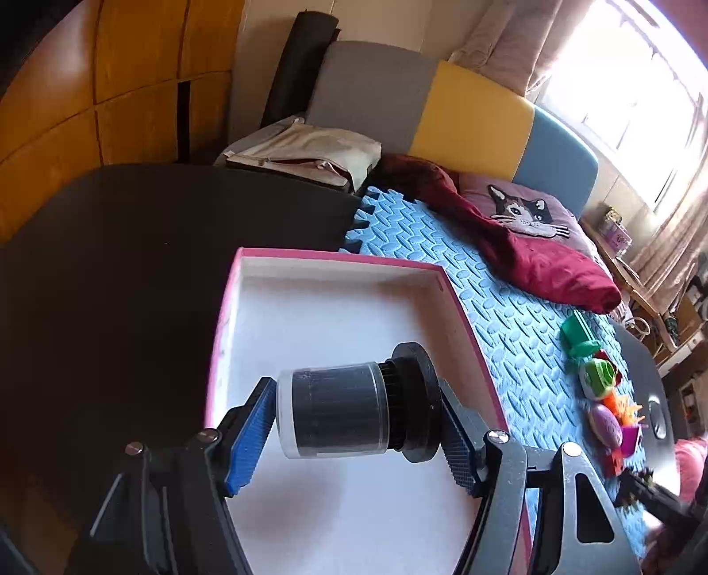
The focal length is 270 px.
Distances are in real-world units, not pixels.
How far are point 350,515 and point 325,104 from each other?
1.013 meters

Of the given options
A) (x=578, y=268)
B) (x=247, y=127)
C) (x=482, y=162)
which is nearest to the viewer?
(x=578, y=268)

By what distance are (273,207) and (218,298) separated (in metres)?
0.164

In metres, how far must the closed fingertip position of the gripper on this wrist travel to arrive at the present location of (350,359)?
0.069

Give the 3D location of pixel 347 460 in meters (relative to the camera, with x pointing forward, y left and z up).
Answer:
(0.153, 0.003, -0.095)

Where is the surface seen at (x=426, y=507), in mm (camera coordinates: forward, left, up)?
(139, -49, -131)

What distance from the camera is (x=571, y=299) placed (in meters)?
0.334

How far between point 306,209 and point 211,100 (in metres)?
1.034

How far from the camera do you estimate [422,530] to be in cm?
12.8

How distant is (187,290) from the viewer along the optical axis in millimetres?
223

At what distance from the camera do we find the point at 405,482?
0.149 meters

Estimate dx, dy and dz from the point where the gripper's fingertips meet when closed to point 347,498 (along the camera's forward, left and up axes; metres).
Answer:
(0.006, 0.003, -0.080)

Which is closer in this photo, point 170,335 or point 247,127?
point 170,335

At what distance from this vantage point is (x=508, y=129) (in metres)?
0.659

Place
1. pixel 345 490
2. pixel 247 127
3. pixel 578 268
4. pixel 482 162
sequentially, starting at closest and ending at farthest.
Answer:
1. pixel 345 490
2. pixel 578 268
3. pixel 482 162
4. pixel 247 127

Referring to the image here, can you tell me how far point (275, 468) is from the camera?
139mm

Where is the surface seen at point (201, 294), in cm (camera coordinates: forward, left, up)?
(22.5, 13.9, 1.3)

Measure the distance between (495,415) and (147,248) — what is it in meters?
0.383

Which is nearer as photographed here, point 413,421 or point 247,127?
point 413,421

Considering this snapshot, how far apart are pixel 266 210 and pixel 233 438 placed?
0.313m

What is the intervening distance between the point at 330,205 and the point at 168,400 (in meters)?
0.305

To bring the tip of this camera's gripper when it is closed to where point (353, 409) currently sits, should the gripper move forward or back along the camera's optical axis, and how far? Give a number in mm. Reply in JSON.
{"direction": "back", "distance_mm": 28}

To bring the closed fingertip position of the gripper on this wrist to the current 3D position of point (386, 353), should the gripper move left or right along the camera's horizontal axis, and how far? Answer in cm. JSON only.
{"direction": "right", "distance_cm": 2.7}

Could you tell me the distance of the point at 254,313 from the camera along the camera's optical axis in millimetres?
204

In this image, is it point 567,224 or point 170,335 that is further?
point 567,224

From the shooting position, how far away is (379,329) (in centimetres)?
22.3

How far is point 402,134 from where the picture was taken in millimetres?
753
